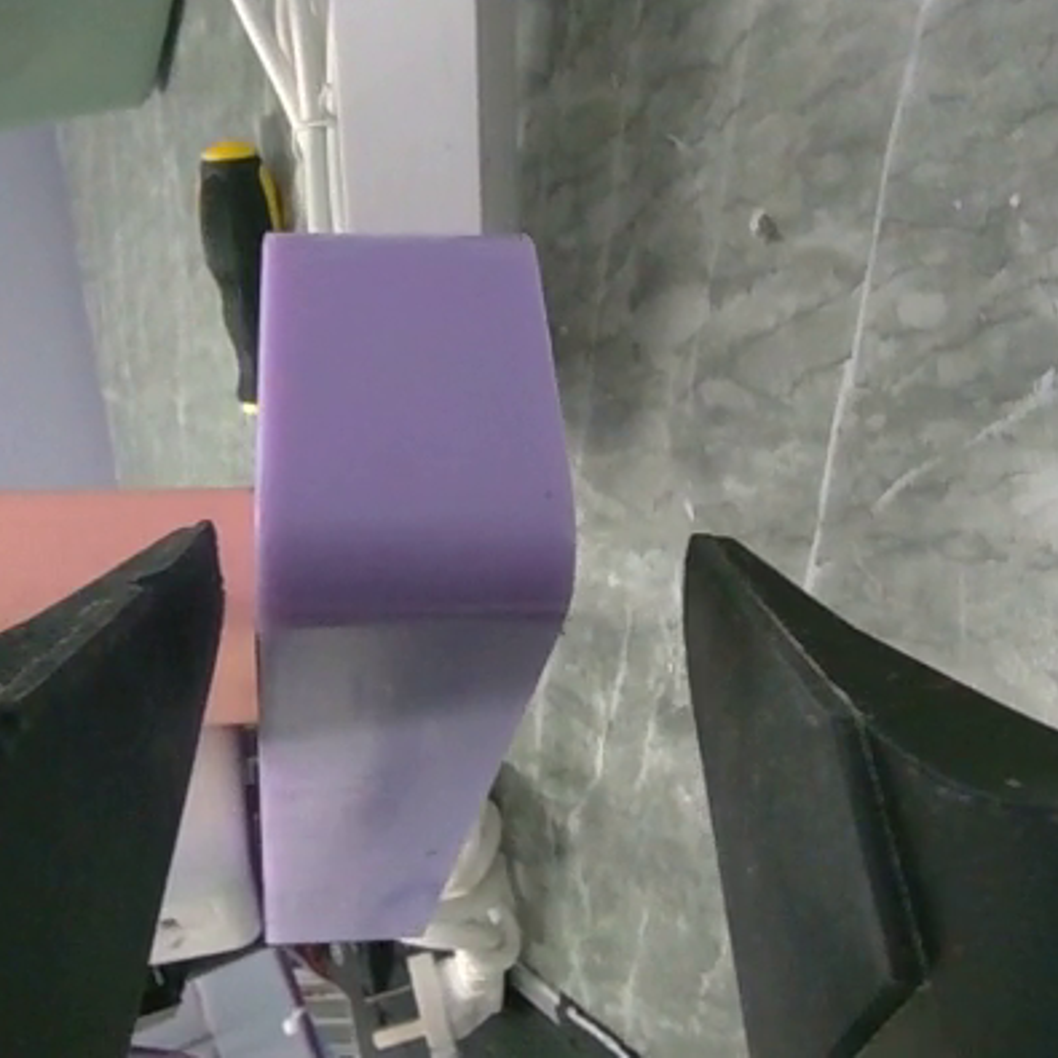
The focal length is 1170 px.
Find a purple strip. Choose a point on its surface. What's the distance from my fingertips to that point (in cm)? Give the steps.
Where the fingertips would meet: pixel (455, 556), depth ≈ 14.9 cm
Purple strip: pixel (403, 416), depth ≈ 12.4 cm
Forward = object depth - fingertip depth = 12.4 - 14.9 = -2.5 cm
Right of the fingertips ≈ -0.5 cm
Down from the fingertips ≈ -1.8 cm
Distance = √(forward² + right² + down²) = √((-2.5)² + (-0.5)² + (-1.8)²) = 3.1 cm
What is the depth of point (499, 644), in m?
0.125
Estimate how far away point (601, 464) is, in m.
0.289
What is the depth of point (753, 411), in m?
0.240
